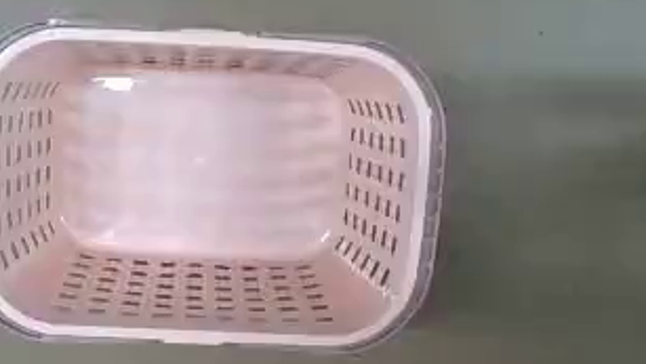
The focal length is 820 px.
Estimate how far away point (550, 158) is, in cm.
69.4
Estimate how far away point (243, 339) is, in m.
0.53
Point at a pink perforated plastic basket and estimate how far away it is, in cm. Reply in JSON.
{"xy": [203, 190], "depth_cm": 67.7}
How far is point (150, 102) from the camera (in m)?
0.66
